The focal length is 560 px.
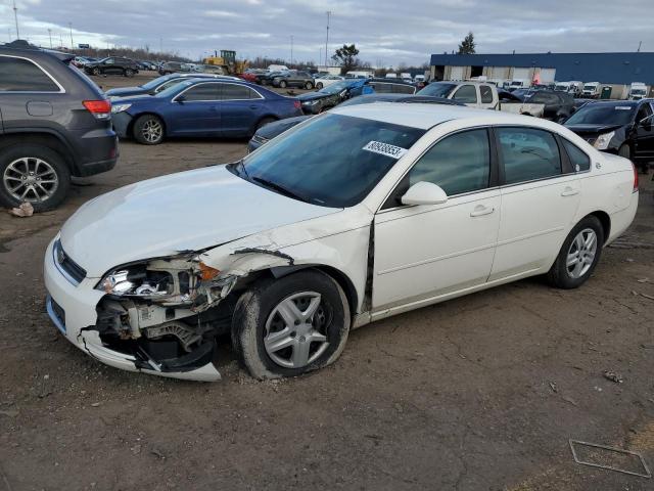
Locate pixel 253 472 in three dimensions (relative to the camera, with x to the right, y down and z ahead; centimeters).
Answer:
(-35, 107, 264)

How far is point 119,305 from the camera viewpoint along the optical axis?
2975 millimetres

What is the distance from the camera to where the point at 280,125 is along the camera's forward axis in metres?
9.76

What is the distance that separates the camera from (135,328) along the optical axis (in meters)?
2.99

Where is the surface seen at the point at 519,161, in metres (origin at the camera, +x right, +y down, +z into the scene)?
(1.49, -0.65, 4.32)

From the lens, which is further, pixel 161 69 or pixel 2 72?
pixel 161 69

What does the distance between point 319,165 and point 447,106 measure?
151 centimetres

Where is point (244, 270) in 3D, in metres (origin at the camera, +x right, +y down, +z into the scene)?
(-0.45, 0.14, 3.06)

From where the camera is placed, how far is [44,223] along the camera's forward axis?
6320 mm

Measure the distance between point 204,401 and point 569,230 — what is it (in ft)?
10.9

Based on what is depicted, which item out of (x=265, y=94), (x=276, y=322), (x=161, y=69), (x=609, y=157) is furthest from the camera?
(x=161, y=69)

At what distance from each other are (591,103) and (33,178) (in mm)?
11250

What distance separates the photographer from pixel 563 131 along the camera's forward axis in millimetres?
4746

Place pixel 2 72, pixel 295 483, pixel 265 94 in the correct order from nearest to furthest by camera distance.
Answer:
pixel 295 483, pixel 2 72, pixel 265 94

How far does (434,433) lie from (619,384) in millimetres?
1441

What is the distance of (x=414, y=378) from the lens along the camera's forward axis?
3.51m

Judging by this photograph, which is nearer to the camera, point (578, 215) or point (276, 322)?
point (276, 322)

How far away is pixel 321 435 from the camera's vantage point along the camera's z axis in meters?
2.94

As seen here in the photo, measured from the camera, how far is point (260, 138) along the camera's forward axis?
30.5 feet

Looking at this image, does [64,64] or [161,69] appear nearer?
[64,64]

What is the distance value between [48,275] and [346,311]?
1805mm

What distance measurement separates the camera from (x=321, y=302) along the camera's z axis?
339 centimetres

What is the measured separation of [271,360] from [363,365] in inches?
26.0
